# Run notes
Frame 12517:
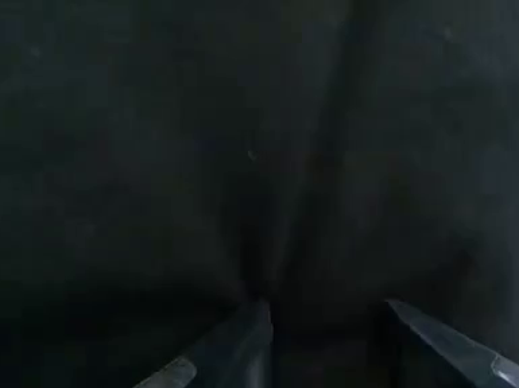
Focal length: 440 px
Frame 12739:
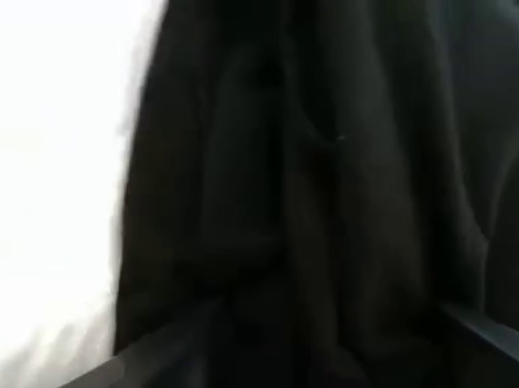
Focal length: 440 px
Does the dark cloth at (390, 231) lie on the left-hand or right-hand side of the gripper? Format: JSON {"result": "right"}
